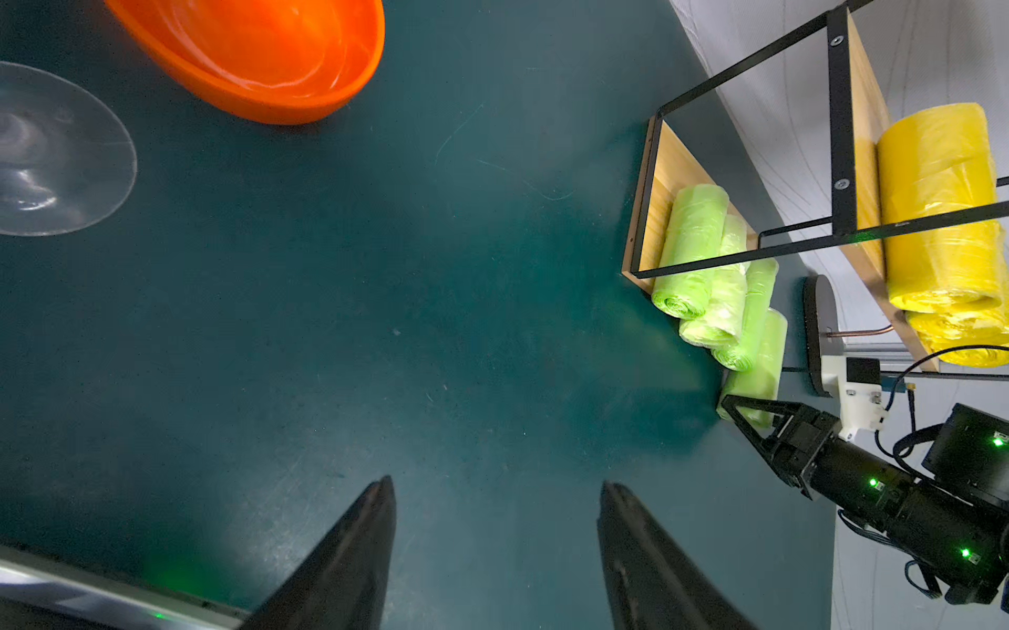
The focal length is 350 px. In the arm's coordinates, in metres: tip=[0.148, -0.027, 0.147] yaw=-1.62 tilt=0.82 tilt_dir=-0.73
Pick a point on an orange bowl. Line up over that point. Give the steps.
Orange bowl: pixel (275, 60)
Where the gripper would land: (367, 424)
Gap right in the picture ≈ -0.061 m
Gap up in the picture ≈ 0.184 m
Picture right, in the arm's axes = (cos(yaw), sin(yaw)) = (cos(-1.62), sin(-1.62)) = (-0.049, -0.999)
Picture up, in the arm's axes = (-sin(yaw), cos(yaw)) = (0.999, -0.049)
Move = gap right · picture right + gap up · picture up = -0.061 · (-0.049, -0.999) + 0.184 · (0.999, -0.049) = (0.187, 0.052) m
New position = tip + move = (0.148, -0.027) + (0.187, 0.052) = (0.335, 0.025) m
Distance to move = √(0.187² + 0.052²) = 0.194 m
Already lined up (within 0.02 m)? 0.194 ≥ 0.02, so no
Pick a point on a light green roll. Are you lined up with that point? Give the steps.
Light green roll: pixel (681, 294)
Where the gripper would land: (367, 424)
Gap right in the picture ≈ 0.275 m
Gap up in the picture ≈ 0.092 m
Picture right, in the arm's axes = (cos(yaw), sin(yaw)) = (cos(-1.62), sin(-1.62)) = (-0.049, -0.999)
Picture up, in the arm's axes = (-sin(yaw), cos(yaw)) = (0.999, -0.049)
Move = gap right · picture right + gap up · picture up = 0.275 · (-0.049, -0.999) + 0.092 · (0.999, -0.049) = (0.078, -0.279) m
New position = tip + move = (0.148, -0.027) + (0.078, -0.279) = (0.226, -0.306) m
Distance to move = √(0.078² + (-0.279)²) = 0.290 m
Lined up (within 0.02 m)? 0.290 ≥ 0.02, so no
